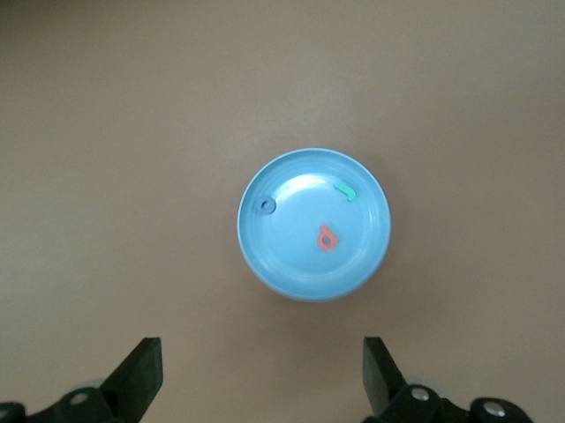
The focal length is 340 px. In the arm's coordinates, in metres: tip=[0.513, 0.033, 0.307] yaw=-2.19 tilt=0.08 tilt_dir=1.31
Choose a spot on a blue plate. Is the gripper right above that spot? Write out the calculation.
Blue plate: pixel (314, 215)
Going straight down, the gripper lands at: (294, 234)
Offset right in the image: about 0.028 m
Offset up in the image: about 0.026 m
Image right, in the arm's axes = (cos(yaw), sin(yaw)) = (cos(-2.19), sin(-2.19)) = (-0.580, -0.814)
Image up, in the arm's axes = (-sin(yaw), cos(yaw)) = (0.814, -0.580)
Move = offset right * image right + offset up * image up = 0.028 * (-0.580, -0.814) + 0.026 * (0.814, -0.580) = (0.005, -0.038) m
New position = tip + move = (0.513, 0.033) + (0.005, -0.038) = (0.518, -0.005) m
Distance to move = sqrt(0.005^2 + (-0.038)^2) = 0.038 m
Lined up (within 0.02 m)? 0.038 >= 0.02, so no
